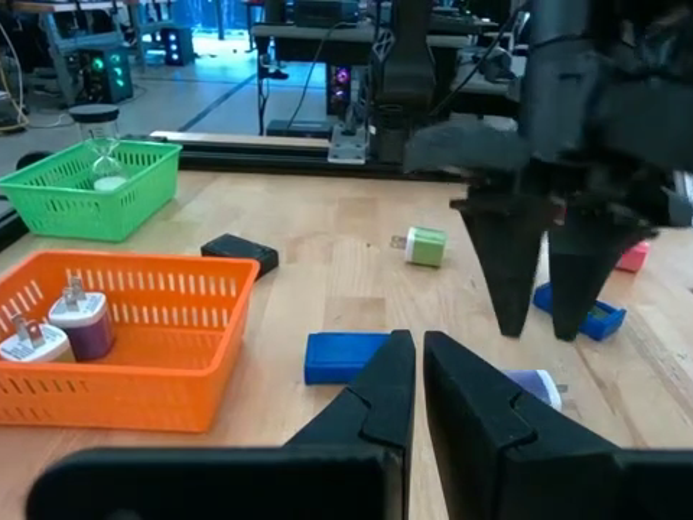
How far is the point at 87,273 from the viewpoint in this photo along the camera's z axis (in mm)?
323

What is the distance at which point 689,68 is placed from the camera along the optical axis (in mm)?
188

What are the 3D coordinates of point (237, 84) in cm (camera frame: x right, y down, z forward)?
(-99.2, -160.2, 433.9)

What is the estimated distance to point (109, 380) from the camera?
22.9 centimetres

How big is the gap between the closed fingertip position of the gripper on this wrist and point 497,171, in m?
0.12

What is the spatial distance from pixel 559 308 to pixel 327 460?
0.866 feet

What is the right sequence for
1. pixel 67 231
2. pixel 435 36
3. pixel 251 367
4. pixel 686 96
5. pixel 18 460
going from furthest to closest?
1. pixel 435 36
2. pixel 67 231
3. pixel 251 367
4. pixel 18 460
5. pixel 686 96

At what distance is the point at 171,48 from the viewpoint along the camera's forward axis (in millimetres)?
4581

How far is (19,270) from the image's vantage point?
30.0 cm

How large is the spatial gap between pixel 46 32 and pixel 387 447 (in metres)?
4.47

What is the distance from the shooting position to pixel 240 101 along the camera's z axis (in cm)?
386.0

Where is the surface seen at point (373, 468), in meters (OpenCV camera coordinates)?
(0.002, 0.016, 0.035)

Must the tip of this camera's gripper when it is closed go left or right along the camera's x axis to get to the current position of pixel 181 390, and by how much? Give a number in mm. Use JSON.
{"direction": "left", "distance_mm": 96}

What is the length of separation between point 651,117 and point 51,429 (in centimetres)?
33.7

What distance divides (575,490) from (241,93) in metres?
4.41

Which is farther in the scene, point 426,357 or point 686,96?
point 686,96

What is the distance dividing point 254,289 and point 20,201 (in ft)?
0.76

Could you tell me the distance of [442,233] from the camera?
0.42 m

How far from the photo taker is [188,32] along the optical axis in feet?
14.94

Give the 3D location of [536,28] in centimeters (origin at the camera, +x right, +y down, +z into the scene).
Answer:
(10.0, -12.3, 24.2)

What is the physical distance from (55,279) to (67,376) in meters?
0.12

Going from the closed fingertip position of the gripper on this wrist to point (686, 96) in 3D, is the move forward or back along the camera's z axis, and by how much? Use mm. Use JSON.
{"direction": "forward", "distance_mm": 72}

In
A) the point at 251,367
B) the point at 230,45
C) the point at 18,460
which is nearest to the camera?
the point at 18,460

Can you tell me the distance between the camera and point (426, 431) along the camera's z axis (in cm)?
26.6

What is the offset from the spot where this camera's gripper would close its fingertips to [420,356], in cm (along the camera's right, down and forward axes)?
(3.3, 4.4, 19.9)

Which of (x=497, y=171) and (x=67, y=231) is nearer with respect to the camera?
(x=497, y=171)

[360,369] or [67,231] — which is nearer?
[360,369]
